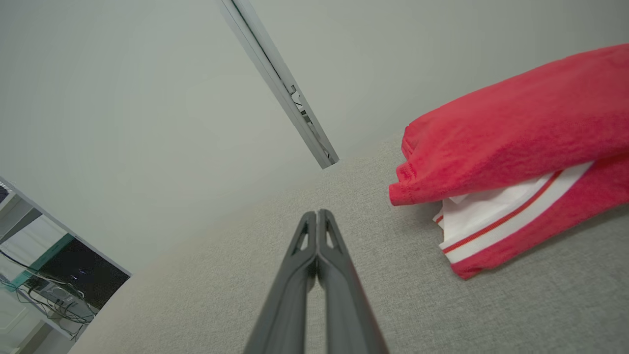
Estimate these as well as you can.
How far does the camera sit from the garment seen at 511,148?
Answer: 6.6 inches
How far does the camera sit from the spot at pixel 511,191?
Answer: 7.0 inches
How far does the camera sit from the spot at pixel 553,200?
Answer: 6.3 inches
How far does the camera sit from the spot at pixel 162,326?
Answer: 13.2 inches
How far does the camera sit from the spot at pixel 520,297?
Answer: 6.0 inches
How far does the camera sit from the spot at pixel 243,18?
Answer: 23.4 inches
